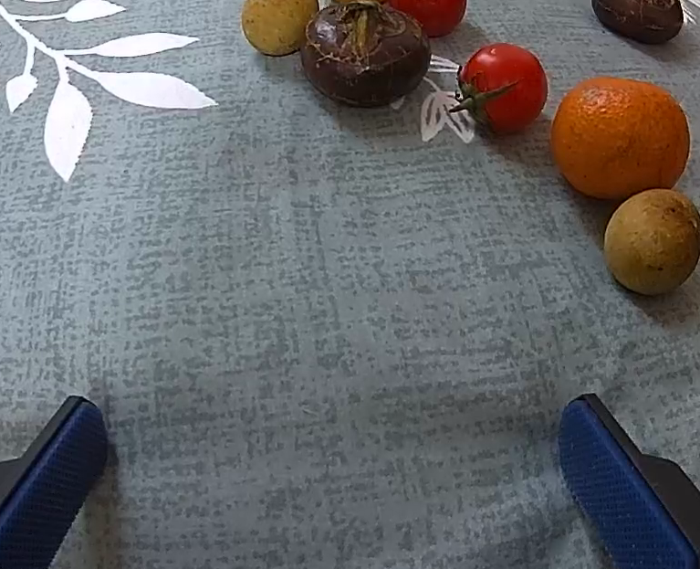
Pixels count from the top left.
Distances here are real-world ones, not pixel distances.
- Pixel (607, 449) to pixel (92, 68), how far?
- Approximately 19.8 cm.
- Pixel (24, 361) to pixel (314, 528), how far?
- Approximately 7.7 cm.
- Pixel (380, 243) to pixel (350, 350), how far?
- Approximately 3.1 cm.
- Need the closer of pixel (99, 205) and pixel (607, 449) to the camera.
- Pixel (607, 449).
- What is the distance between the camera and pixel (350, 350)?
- Approximately 12.1 cm.
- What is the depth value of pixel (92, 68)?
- Approximately 18.0 cm.
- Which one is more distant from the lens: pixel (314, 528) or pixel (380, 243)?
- Pixel (380, 243).
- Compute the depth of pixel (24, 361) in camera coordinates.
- Approximately 11.6 cm.
